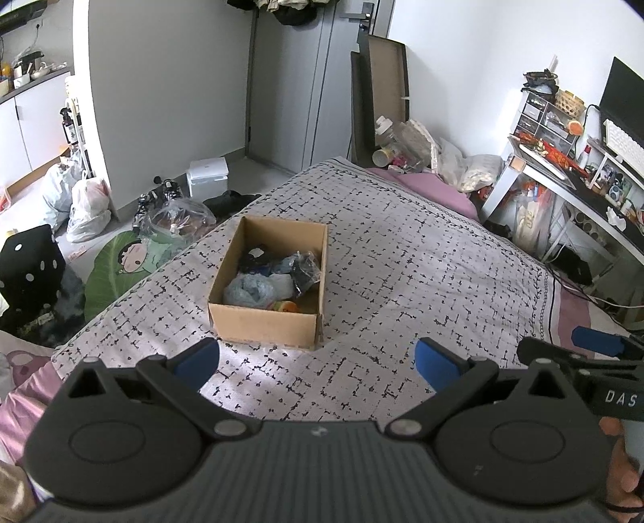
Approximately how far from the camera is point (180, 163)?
1407 millimetres

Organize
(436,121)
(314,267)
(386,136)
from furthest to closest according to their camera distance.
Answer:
(436,121), (386,136), (314,267)

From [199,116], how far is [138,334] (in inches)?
52.41

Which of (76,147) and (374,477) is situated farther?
(76,147)

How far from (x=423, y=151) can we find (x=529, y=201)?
44.6 centimetres

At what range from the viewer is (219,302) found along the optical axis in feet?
1.347

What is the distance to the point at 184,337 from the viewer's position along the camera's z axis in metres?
0.430

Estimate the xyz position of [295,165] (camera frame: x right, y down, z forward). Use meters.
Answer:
(-0.130, -0.586, 1.636)

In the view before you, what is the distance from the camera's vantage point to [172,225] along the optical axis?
118.6 cm

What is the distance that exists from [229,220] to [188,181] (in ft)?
2.920

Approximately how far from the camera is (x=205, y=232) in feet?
3.995

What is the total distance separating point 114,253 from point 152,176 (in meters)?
0.450

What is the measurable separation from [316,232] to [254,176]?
1.260 m

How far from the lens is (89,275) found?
0.996 meters

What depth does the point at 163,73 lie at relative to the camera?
100.5 cm

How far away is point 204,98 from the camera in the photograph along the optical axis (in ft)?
4.235

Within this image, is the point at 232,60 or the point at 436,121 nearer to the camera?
the point at 436,121

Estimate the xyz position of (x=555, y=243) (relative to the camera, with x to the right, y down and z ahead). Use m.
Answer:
(0.891, -0.095, 0.861)

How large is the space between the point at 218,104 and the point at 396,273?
4.587 feet

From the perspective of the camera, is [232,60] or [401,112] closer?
[401,112]

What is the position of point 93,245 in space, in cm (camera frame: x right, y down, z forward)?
(-104.6, -10.8, 110.4)

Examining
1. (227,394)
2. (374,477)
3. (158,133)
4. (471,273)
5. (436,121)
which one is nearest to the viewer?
(374,477)

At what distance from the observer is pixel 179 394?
2.70 inches
